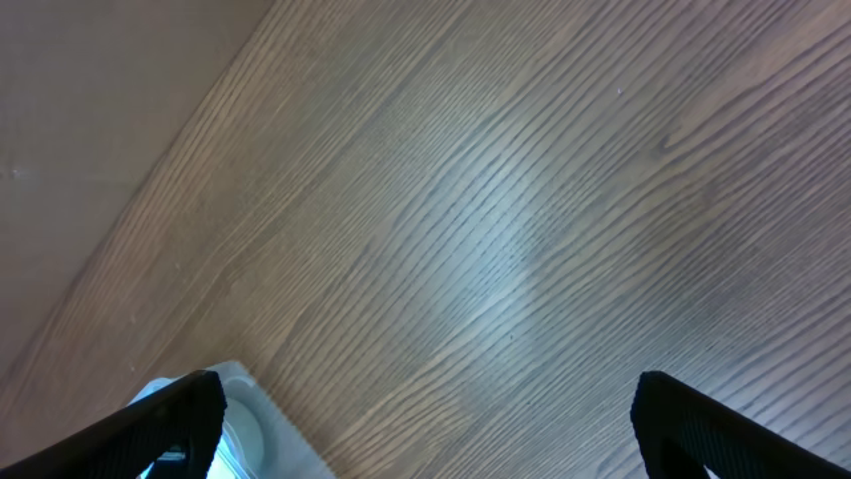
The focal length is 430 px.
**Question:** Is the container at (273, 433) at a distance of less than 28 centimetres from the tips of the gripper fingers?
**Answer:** nope

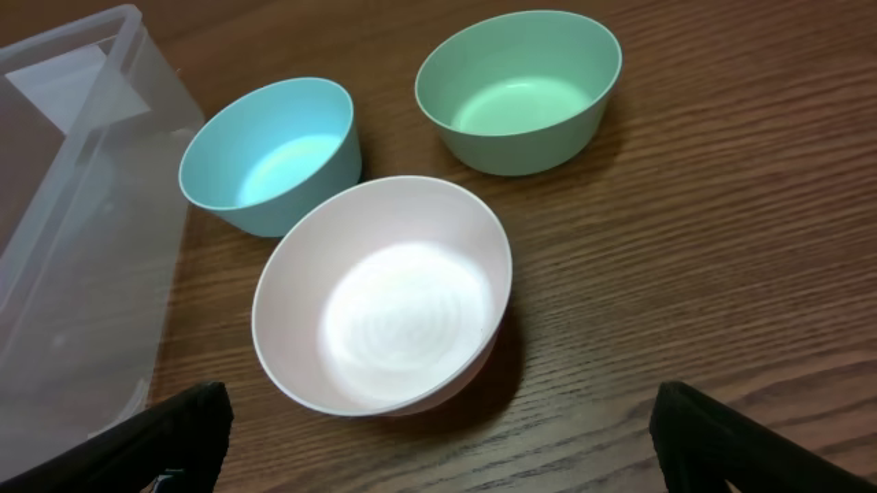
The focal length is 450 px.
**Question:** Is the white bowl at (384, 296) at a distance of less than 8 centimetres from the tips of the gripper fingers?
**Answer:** nope

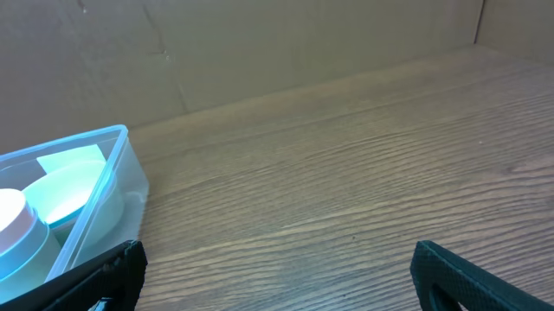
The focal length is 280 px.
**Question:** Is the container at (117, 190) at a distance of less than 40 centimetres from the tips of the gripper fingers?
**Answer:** yep

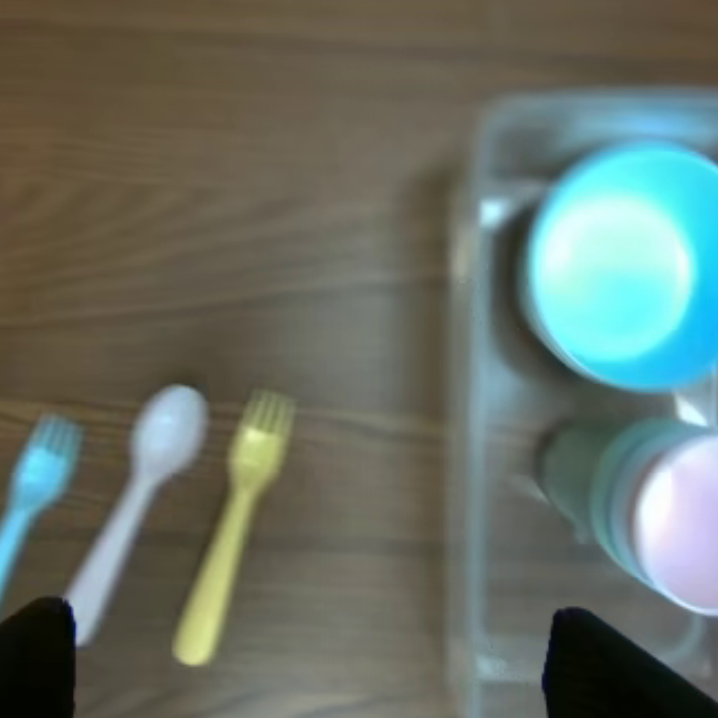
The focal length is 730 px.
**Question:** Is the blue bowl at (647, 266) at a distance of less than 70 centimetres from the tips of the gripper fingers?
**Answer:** yep

